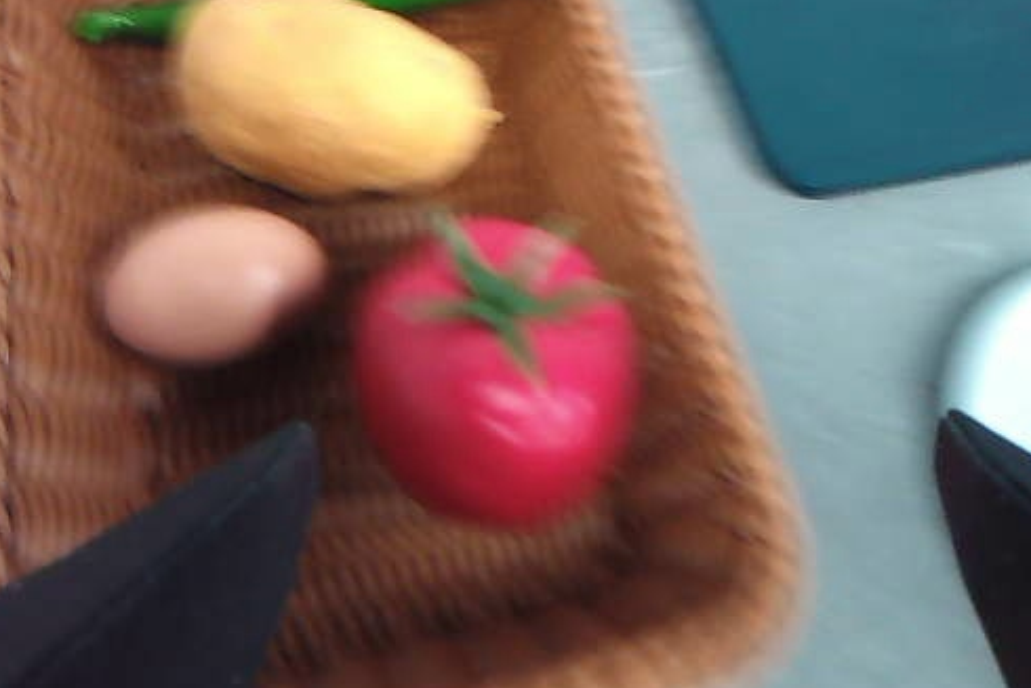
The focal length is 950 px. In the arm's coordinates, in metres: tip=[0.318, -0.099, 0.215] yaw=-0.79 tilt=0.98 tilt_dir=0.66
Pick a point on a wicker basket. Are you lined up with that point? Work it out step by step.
Wicker basket: pixel (640, 600)
Where the gripper would land, going straight down: (542, 654)
Offset right in the image ≈ 0.028 m
Offset up in the image ≈ 0.019 m
Image right, in the arm's axes = (cos(yaw), sin(yaw)) = (cos(-0.79), sin(-0.79)) = (0.704, -0.710)
Image up, in the arm's axes = (-sin(yaw), cos(yaw)) = (0.710, 0.704)
Move = offset right × image right + offset up × image up = 0.028 × (0.704, -0.710) + 0.019 × (0.710, 0.704) = (0.033, -0.007) m
Target = tip + move = (0.318, -0.099) + (0.033, -0.007) = (0.351, -0.106) m
Distance to move = √(0.033² + (-0.007)²) = 0.034 m
Lined up (within 0.02 m)? 0.034 ≥ 0.02, so no
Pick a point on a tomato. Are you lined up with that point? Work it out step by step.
Tomato: pixel (495, 354)
Where the gripper would land, going straight down: (542, 654)
Offset right in the image ≈ -0.017 m
Offset up in the image ≈ 0.062 m
Image right, in the arm's axes = (cos(yaw), sin(yaw)) = (cos(-0.79), sin(-0.79)) = (0.704, -0.710)
Image up, in the arm's axes = (-sin(yaw), cos(yaw)) = (0.710, 0.704)
Move = offset right × image right + offset up × image up = -0.017 × (0.704, -0.710) + 0.062 × (0.710, 0.704) = (0.032, 0.056) m
Target = tip + move = (0.318, -0.099) + (0.032, 0.056) = (0.350, -0.043) m
Distance to move = √(0.032² + 0.056²) = 0.064 m
Lined up (within 0.02 m)? 0.064 ≥ 0.02, so no
